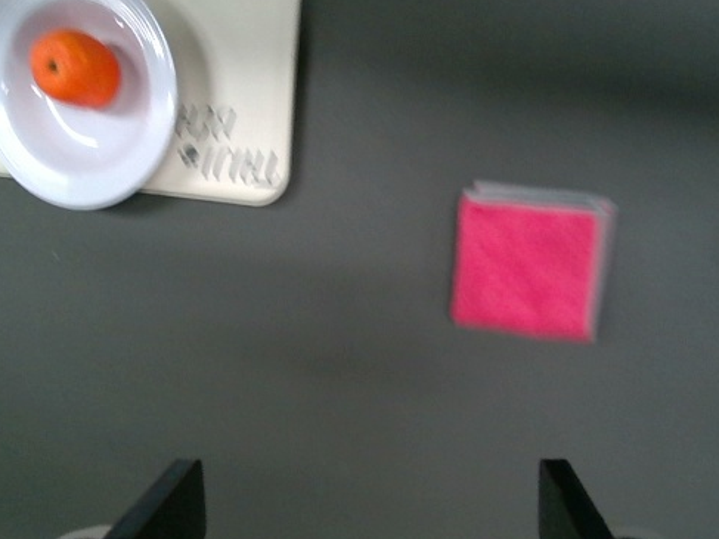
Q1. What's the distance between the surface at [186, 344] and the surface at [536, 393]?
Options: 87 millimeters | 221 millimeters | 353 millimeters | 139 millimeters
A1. 353 millimeters

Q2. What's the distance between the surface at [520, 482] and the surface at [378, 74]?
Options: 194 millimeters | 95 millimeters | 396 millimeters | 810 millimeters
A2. 396 millimeters

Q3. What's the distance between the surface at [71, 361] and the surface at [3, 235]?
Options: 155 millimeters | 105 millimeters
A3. 155 millimeters

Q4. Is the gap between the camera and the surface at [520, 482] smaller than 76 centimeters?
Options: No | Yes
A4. Yes

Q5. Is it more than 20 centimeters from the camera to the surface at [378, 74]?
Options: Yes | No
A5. Yes

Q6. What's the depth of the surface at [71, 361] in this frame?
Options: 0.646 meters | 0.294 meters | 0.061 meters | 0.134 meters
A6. 0.646 meters

